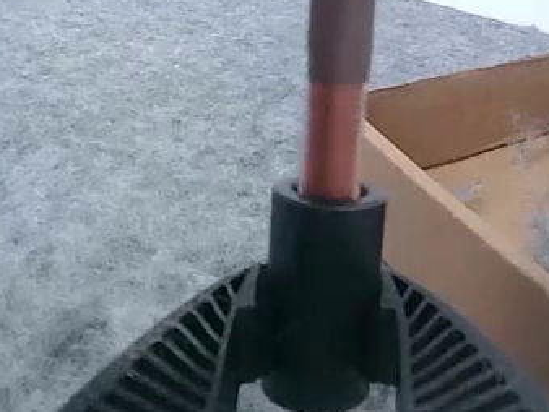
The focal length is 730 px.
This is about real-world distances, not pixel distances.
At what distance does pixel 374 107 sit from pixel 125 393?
0.189 m

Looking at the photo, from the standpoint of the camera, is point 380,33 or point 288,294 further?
point 380,33

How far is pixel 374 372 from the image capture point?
0.397 ft

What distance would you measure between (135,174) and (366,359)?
181mm

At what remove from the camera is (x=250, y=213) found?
269 millimetres

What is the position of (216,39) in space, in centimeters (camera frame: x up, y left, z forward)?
(9.1, 3.2, 40.1)

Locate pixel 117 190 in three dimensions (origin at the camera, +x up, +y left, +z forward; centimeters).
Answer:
(0.6, 5.7, 27.8)

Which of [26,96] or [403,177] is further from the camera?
[26,96]

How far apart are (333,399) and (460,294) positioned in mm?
87

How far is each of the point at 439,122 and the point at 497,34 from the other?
0.169 metres

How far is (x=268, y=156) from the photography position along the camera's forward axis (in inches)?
11.82

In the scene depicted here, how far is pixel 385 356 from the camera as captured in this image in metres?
0.116

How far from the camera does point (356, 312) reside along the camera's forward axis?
4.74 inches

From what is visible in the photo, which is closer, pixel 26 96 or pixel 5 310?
pixel 5 310

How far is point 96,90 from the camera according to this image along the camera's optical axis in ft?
1.127

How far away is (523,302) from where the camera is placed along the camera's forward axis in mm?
173

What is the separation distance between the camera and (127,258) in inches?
9.67

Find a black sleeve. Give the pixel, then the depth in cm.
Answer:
[322,281], 11.8 cm
